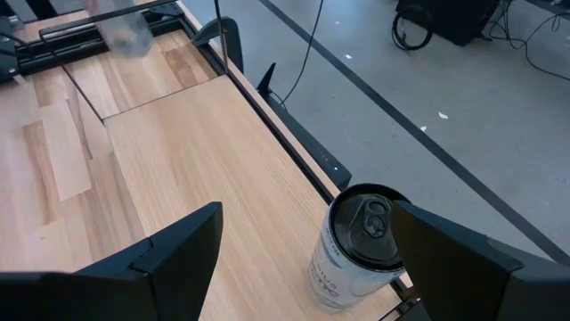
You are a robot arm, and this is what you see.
the white printed can near (x=343, y=281) separation from fingertips = 9.2 cm
fingers to the black-topped can near (x=357, y=264) forward along the approach axis = 2.8 cm
L/R offset from the gripper to the black-topped can near (x=357, y=264) = 2.9 cm right
the black-topped can near (x=357, y=264) vertical alignment error from the gripper's centerline, hand camera = 4.9 cm down
